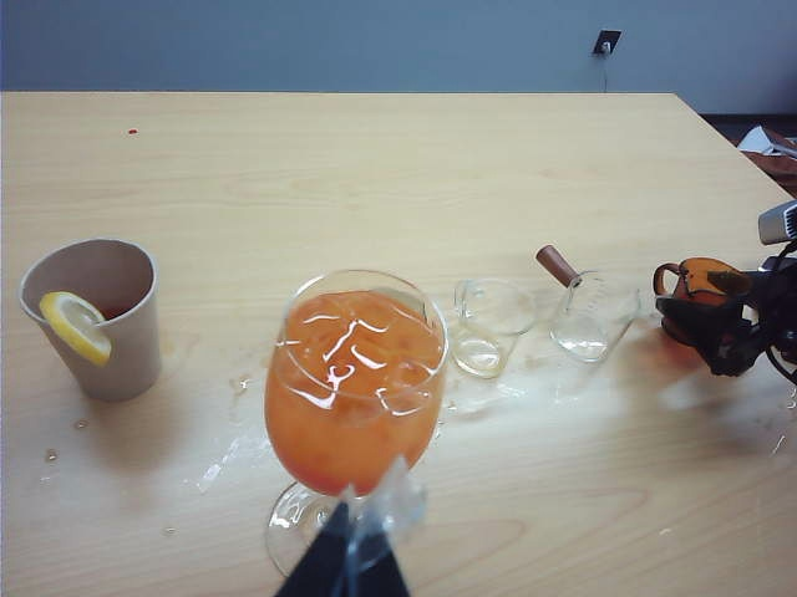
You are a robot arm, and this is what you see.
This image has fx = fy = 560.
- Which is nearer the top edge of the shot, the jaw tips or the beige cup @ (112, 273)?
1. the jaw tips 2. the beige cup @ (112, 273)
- 2
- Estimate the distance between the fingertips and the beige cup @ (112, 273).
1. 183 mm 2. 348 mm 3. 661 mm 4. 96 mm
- 2
